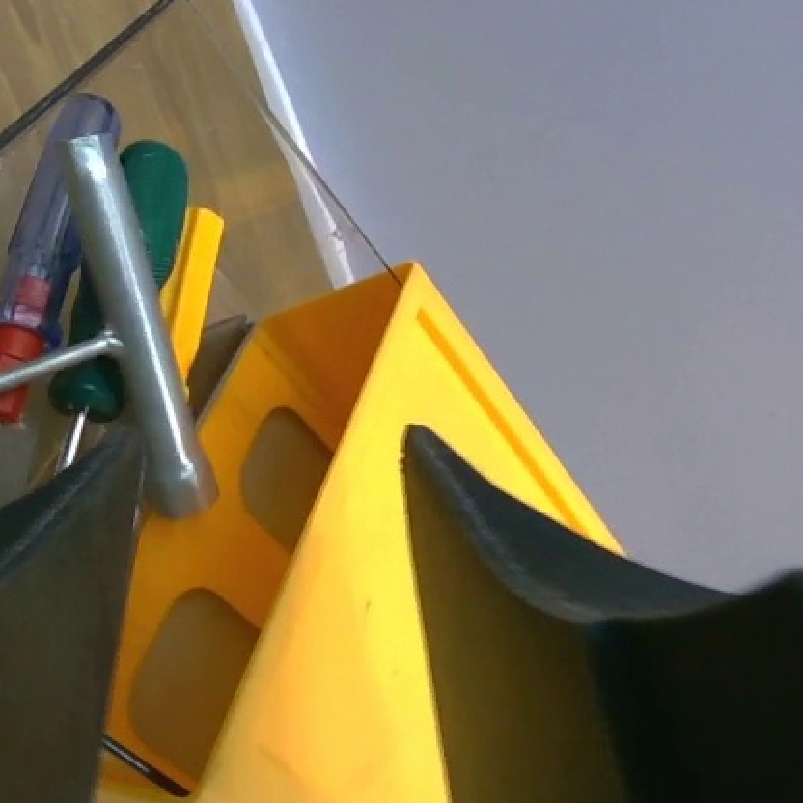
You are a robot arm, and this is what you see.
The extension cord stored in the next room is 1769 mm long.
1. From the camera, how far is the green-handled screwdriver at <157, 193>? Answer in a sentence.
It's about 225 millimetres away.
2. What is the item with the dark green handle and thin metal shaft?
A screwdriver
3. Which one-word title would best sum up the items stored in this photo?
Tools
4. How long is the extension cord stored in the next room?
1769 mm
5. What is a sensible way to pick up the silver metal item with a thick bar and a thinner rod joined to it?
Grip the thick bar firmly and lift it slowly so it doesn't snag on the things around it.
